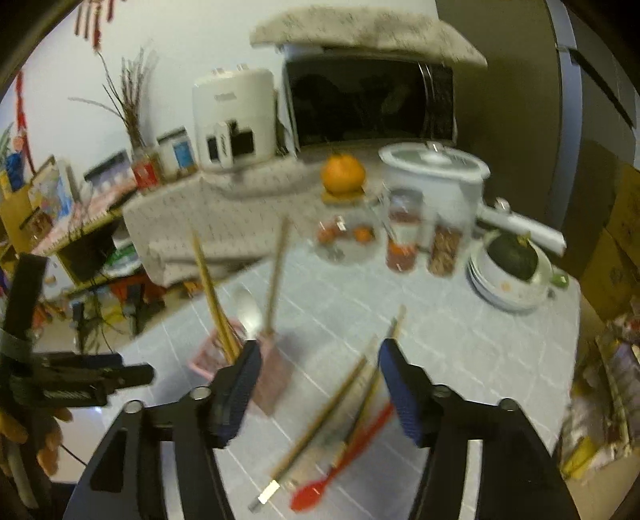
### how far between pixel 230,144 and the microwave seen at 368,104
approx 34.4 cm

### The white cooker seen at 432,180 vs the holder seen at 272,380: is the first one farther from the camera?
yes

### How far back from the lens is the microwave seen at 368,104?
47.2 cm from the camera.

### camera to the loose chopsticks seen at 328,407 distance pls
The camera is 26.9 cm from the loose chopsticks seen at 328,407.

### From this vantage point, how far off is pixel 233,91?
Approximately 44.5 cm.

### I'm wondering how far the white cooker seen at 432,180 is from the holder seen at 272,380.
Estimated: 38.7 cm.

### So how far away from us is pixel 342,479 in this picture?
20.3 cm from the camera.

### Which of these two is further from the camera: pixel 416,93, pixel 313,357?
It would be pixel 416,93.

